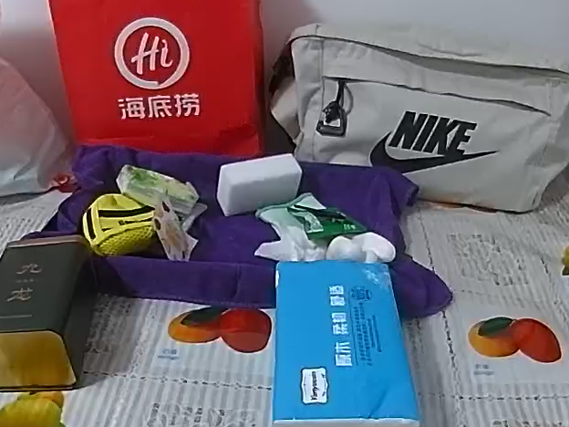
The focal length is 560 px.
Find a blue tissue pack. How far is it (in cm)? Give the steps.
Position in the image: (344, 366)
Endpoints: (274, 359), (408, 359)
Span in the image = 408 − 274 = 134 px
Physical span ≈ 8.6 cm
Depth = focal length × physical span / span in the image = 560 × 8.6 / 134 = 35.9 cm
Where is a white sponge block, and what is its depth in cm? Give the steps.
Position in the image: (259, 183)
Endpoints: (217, 192), (301, 177)
Span in the image = √((301 − 217)² + (192 − 177)²) = 85 px
Physical span ≈ 8.9 cm
Depth = focal length × physical span / span in the image = 560 × 8.9 / 85 = 58.6 cm
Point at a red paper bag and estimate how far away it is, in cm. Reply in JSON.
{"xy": [161, 60], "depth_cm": 58.9}
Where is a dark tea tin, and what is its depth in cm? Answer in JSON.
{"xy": [31, 320], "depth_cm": 38.3}
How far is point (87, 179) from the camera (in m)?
0.608
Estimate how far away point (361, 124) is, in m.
0.580
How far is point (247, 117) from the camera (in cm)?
62.8
